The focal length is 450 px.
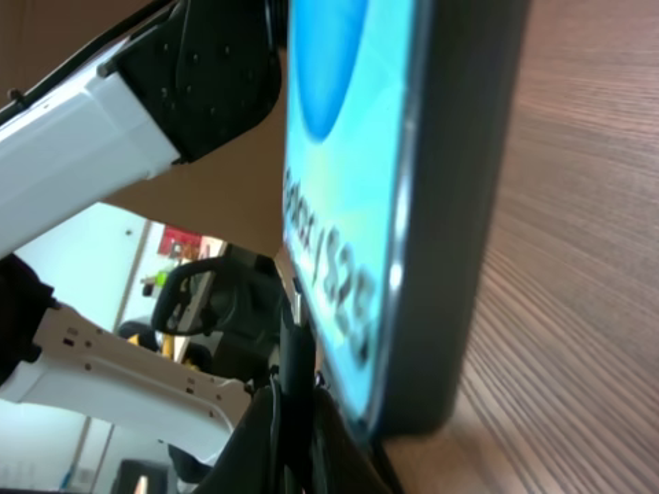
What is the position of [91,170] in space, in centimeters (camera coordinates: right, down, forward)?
(-12.2, -3.9, 21.9)

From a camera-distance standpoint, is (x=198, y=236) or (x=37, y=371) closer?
(x=37, y=371)

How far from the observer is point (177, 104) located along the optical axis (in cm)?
20.2

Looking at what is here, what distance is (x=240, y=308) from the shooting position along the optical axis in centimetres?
186.7

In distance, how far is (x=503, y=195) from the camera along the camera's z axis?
41.9 cm

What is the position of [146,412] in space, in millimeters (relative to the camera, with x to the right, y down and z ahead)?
(-145, 131, 341)

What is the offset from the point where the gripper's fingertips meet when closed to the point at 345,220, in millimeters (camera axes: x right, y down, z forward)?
(9, -38, -46)

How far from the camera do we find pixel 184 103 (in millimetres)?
202

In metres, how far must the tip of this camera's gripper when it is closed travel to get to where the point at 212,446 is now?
0.327

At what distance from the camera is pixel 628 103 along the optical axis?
0.337 metres

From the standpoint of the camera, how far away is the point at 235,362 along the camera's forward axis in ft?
6.557

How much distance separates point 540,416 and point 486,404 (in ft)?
0.161

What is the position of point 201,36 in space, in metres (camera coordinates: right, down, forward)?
(-0.055, -0.090, 0.185)

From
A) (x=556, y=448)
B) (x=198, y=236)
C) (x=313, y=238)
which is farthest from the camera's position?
(x=198, y=236)

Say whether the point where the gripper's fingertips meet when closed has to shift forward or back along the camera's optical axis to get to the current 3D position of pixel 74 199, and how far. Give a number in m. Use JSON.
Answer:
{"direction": "forward", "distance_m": 0.133}

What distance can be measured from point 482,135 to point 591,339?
33.2cm

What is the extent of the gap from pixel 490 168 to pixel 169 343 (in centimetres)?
217.9

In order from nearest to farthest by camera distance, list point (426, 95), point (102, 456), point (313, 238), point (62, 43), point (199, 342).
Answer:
1. point (426, 95)
2. point (313, 238)
3. point (62, 43)
4. point (199, 342)
5. point (102, 456)

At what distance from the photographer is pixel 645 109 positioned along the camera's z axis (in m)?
0.324

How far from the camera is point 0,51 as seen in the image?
627 mm

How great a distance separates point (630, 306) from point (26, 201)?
0.363 metres

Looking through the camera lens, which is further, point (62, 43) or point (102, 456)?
point (102, 456)

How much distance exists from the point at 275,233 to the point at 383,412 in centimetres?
88.0

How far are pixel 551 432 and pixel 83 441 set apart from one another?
3.152 m

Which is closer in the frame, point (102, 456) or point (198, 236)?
point (198, 236)

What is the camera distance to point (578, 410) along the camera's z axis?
0.305 m

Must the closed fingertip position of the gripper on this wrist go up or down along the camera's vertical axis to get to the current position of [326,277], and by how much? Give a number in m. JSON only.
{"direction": "up", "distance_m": 0.031}
